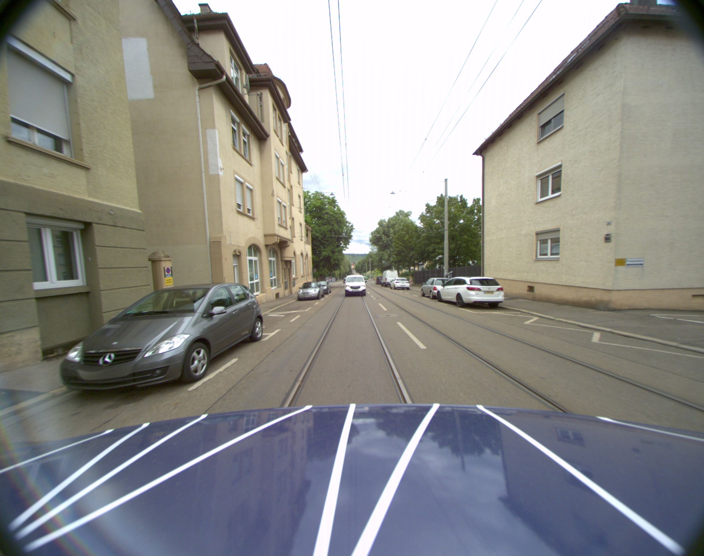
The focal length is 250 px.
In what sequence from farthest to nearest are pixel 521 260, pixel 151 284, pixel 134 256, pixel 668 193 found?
pixel 521 260 → pixel 668 193 → pixel 151 284 → pixel 134 256

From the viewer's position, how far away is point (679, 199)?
326 inches

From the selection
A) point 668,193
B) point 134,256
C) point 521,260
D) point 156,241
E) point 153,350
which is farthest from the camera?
point 521,260

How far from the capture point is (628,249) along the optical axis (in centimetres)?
837

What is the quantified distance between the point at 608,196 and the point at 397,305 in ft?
30.5

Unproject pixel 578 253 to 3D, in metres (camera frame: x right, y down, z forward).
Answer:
(8.90, -1.06, 9.76)

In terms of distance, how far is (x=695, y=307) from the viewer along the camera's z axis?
853 cm

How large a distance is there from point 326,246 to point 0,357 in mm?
36340

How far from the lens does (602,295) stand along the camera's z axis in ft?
29.2

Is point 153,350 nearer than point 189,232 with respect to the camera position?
Yes

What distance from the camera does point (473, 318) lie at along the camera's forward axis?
909cm

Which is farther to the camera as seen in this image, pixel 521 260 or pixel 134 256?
pixel 521 260

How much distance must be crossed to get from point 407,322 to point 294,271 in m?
19.7

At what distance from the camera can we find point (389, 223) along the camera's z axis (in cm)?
5763

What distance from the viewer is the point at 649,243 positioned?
8.35 metres

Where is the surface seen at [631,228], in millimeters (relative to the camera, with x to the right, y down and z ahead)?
(9330, -1751, 8300)

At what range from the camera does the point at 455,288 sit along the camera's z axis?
12199 millimetres

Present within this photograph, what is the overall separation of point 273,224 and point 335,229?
24.5 metres

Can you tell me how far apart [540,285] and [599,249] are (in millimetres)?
3233

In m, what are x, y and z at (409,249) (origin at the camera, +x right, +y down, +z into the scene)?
(11.05, -6.03, 48.51)

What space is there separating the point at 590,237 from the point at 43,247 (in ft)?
52.0

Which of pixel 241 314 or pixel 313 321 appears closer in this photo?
pixel 241 314

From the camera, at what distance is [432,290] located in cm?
1596
